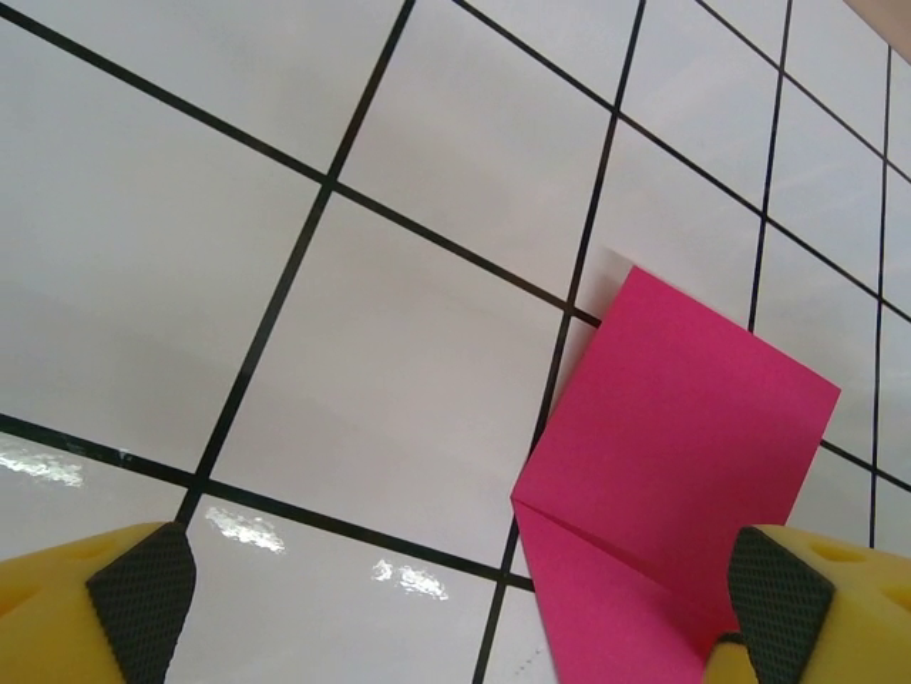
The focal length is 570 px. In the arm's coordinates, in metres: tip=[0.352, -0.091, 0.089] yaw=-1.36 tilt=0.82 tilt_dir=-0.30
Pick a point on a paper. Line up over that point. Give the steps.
Paper: at (669, 456)
Spot straight below the gripper: (330, 520)
Offset right in the picture ≈ 0.132 m
Offset up in the picture ≈ 0.020 m
Picture right, in the arm's axes = (cos(yaw), sin(yaw)) = (cos(-1.36), sin(-1.36)) = (0.209, -0.978)
Picture up, in the arm's axes = (-sin(yaw), cos(yaw)) = (0.978, 0.209)
Move = offset right · picture right + offset up · picture up = 0.132 · (0.209, -0.978) + 0.020 · (0.978, 0.209) = (0.047, -0.125) m
Target = tip + move = (0.352, -0.091) + (0.047, -0.125) = (0.399, -0.216) m
Length of the move = √(0.047² + (-0.125)²) = 0.134 m
Lined up before moving (within 0.02 m)? 0.134 ≥ 0.02, so no
